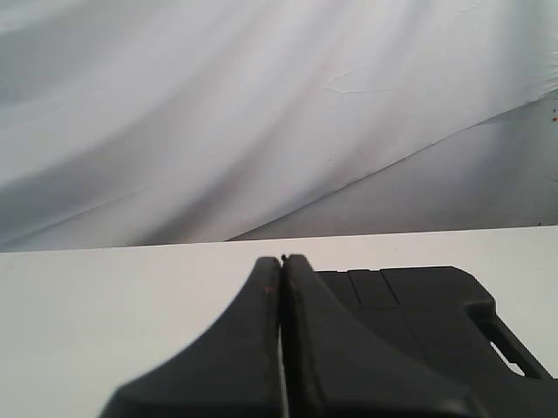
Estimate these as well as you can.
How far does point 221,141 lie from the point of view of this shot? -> 0.88 metres
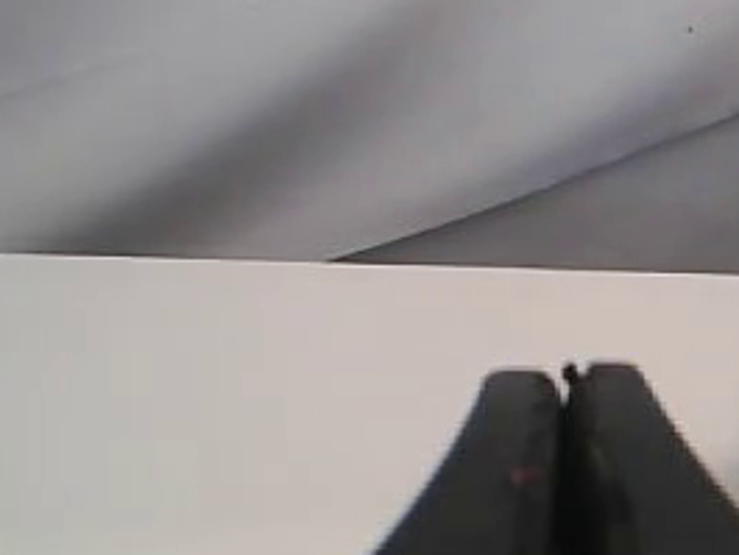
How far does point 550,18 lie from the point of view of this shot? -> 0.89 metres
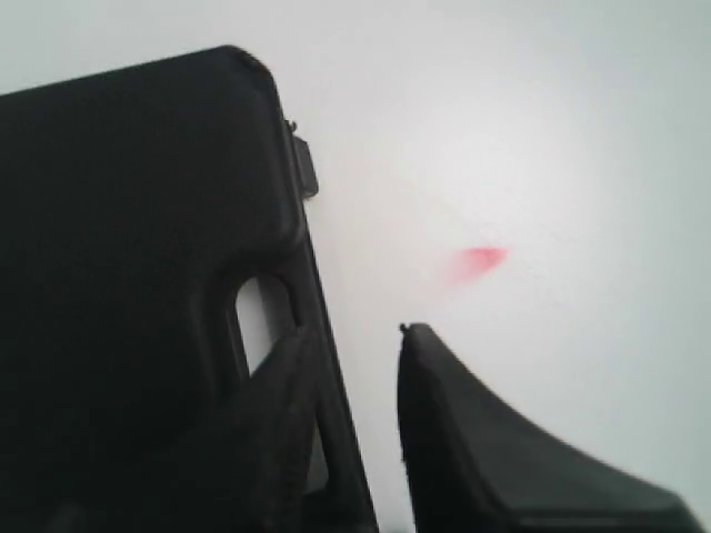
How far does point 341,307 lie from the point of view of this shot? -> 0.26 metres
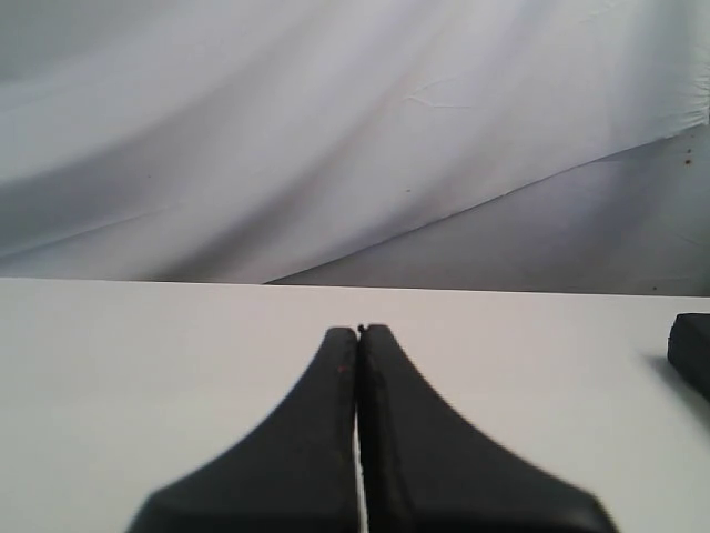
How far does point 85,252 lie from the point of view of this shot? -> 0.90 metres
